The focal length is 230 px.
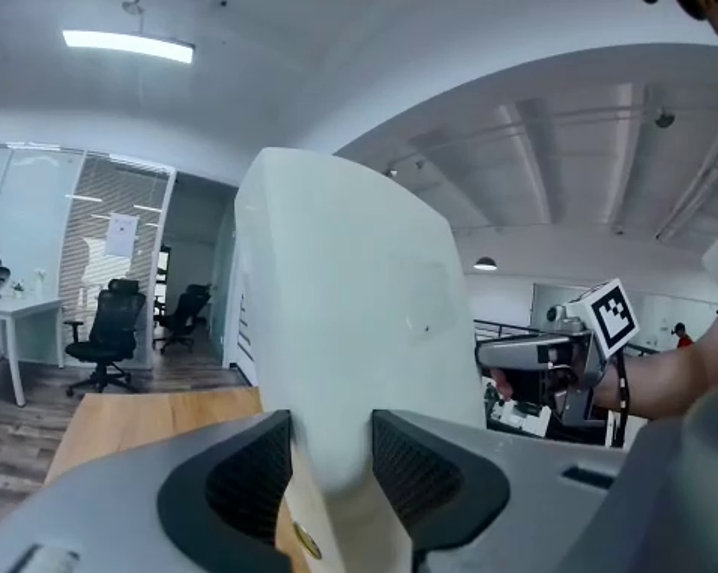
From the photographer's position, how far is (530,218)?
15.784 feet

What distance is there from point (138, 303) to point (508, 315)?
7685mm

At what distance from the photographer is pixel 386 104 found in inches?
46.91

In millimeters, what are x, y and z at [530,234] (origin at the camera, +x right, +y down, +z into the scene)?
(4640, -1441, 5391)

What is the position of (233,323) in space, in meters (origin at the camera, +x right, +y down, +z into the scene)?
(-1.579, 0.454, 2.575)

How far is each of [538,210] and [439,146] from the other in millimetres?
3113

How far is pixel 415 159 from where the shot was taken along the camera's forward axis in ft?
11.51

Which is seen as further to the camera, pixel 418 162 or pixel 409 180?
pixel 409 180

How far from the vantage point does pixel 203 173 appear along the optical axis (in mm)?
2206

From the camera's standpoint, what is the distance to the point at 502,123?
2.46 meters

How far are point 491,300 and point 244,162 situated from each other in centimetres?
669.4

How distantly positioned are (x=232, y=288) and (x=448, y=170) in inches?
155.65

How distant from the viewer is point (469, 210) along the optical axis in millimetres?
5076

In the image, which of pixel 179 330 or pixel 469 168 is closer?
pixel 179 330

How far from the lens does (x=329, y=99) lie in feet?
5.88

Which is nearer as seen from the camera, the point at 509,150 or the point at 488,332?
the point at 509,150

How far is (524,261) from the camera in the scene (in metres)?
5.53
